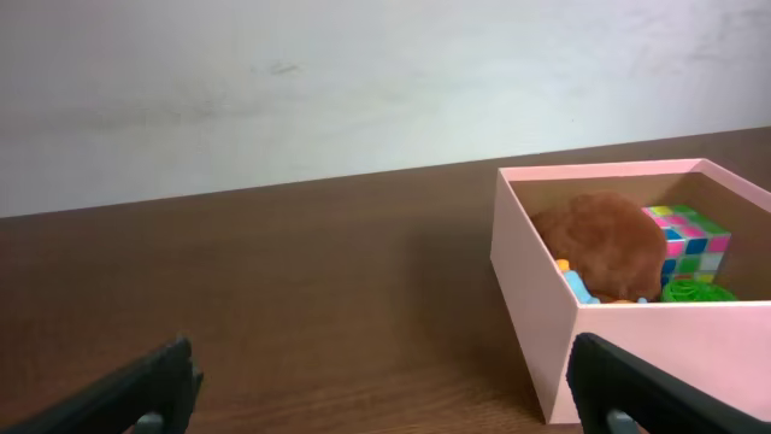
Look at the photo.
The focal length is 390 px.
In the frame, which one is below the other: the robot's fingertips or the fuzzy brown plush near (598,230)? the robot's fingertips
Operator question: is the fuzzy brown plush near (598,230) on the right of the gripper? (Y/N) Y
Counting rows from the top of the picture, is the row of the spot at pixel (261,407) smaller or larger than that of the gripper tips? larger
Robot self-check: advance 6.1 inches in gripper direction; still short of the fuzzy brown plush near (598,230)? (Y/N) Y
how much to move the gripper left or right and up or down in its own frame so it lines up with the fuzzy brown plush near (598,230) right by 6.8 inches; down by 3.0 inches
